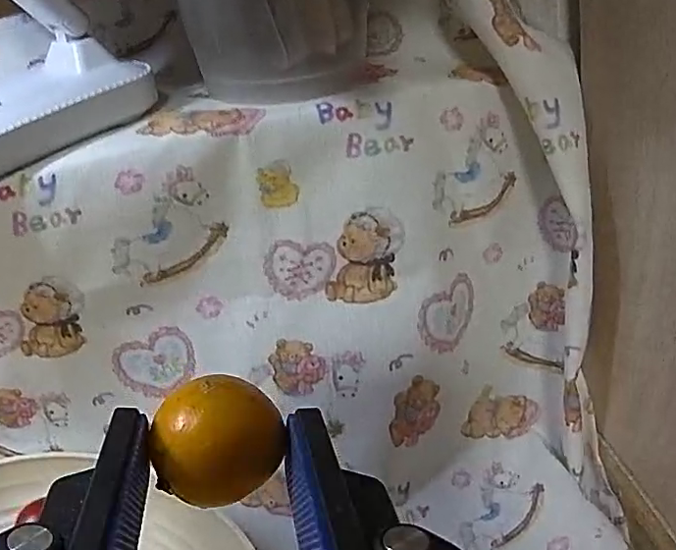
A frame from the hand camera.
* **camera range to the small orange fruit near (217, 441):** 11.1 cm
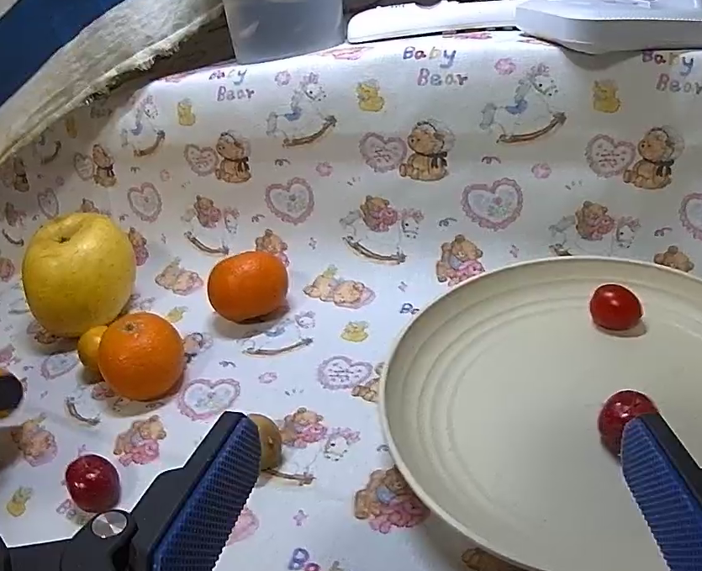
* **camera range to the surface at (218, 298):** 30.3 cm
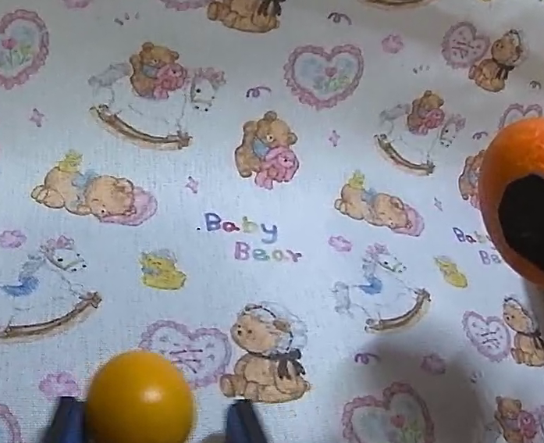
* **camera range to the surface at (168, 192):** 19.5 cm
